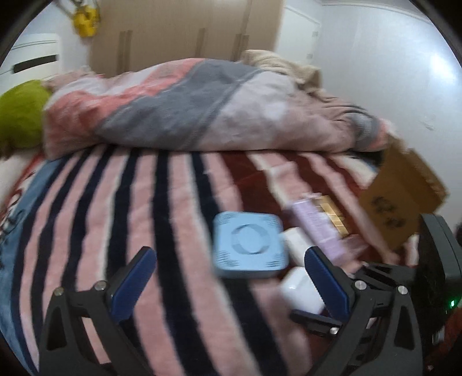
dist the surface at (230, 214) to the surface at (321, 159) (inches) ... 14.2
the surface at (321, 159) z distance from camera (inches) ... 17.5
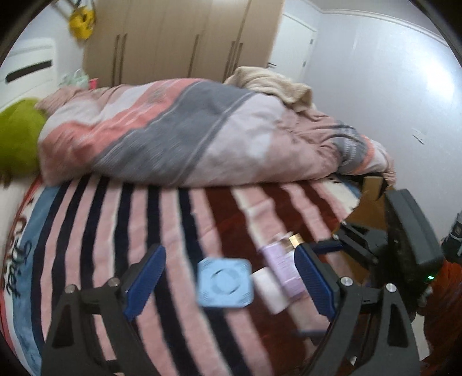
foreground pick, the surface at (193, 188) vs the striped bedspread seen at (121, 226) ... striped bedspread seen at (121, 226)
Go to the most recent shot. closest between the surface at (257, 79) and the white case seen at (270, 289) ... white case seen at (270, 289)
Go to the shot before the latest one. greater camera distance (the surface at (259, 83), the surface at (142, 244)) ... surface at (259, 83)
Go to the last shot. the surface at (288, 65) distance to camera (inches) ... 87.7
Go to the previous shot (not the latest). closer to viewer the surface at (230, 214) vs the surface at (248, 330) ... surface at (248, 330)
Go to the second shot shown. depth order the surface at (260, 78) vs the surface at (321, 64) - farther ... surface at (321, 64)
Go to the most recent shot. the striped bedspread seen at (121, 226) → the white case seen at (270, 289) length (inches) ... 11.9
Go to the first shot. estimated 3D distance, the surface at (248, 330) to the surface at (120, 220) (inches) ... 8.7
